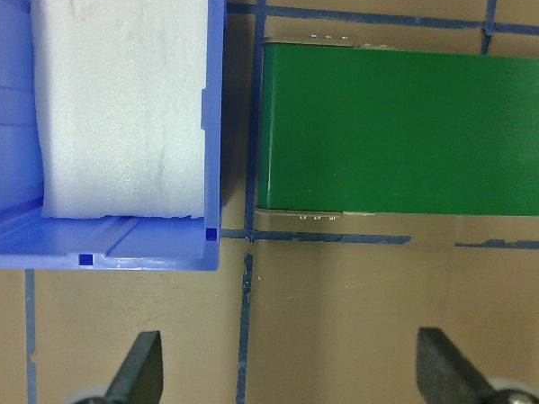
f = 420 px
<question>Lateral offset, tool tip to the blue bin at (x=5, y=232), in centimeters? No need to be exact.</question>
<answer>23 centimeters left, more or less.</answer>
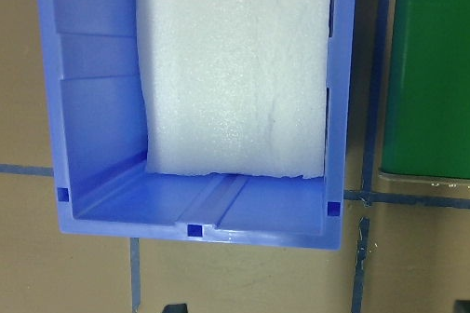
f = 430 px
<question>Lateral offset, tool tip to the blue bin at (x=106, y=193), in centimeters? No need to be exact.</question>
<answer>16 centimeters left, more or less.</answer>
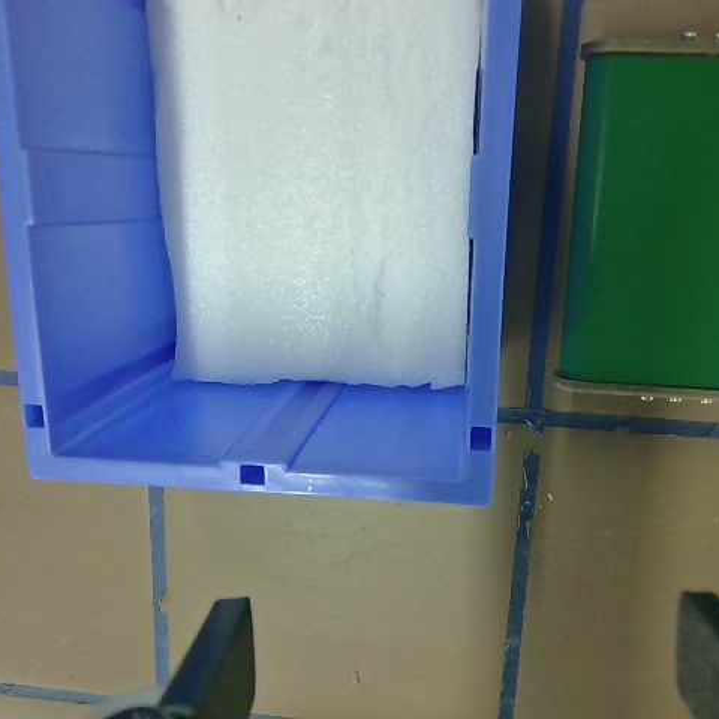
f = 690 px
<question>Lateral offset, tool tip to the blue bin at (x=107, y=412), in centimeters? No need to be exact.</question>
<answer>16 centimeters left, more or less.</answer>
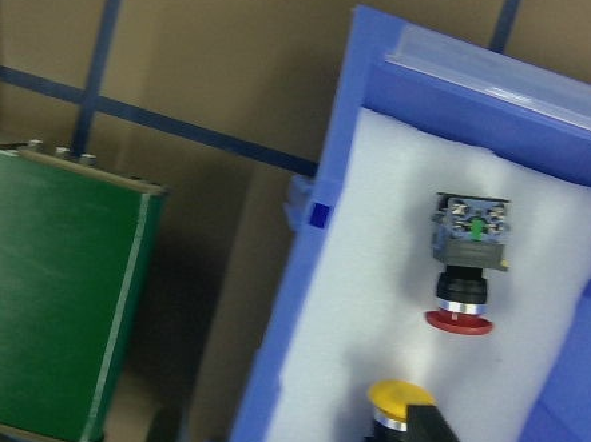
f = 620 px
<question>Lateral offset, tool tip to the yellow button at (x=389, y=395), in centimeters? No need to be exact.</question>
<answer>7 centimeters right, more or less.</answer>
